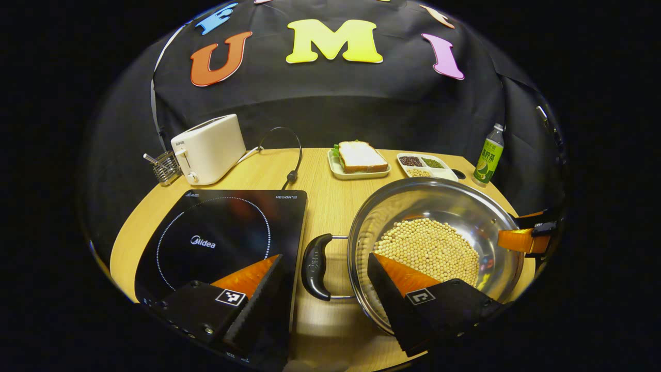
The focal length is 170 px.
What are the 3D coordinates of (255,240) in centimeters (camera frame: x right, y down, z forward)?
(-8.6, 6.9, 17.1)

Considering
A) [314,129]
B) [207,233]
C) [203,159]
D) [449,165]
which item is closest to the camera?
[207,233]

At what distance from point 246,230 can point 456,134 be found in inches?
31.76

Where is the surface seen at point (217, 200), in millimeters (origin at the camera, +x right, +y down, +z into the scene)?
(-183, 23, 225)

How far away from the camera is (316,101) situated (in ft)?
1.553

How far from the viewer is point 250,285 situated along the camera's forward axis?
0.275ft

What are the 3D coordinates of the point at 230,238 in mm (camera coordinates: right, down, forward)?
(-122, 70, 168)

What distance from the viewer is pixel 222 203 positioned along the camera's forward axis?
219mm

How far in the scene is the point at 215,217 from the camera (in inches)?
7.63

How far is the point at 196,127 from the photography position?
309 mm

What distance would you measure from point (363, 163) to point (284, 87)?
1.308 ft

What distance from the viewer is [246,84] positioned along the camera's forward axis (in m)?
0.415

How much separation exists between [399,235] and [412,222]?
37mm

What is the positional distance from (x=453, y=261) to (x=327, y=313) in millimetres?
183

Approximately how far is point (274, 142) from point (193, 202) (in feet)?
1.302

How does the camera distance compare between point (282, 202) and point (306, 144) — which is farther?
point (306, 144)

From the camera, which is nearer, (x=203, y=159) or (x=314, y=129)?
(x=203, y=159)

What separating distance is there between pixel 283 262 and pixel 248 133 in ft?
1.810

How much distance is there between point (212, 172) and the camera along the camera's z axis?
0.323 metres

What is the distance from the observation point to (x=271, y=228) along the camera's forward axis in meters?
0.189

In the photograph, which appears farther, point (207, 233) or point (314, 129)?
point (314, 129)

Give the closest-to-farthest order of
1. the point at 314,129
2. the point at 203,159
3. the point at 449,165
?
the point at 203,159 < the point at 449,165 < the point at 314,129

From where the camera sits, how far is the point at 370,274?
127mm
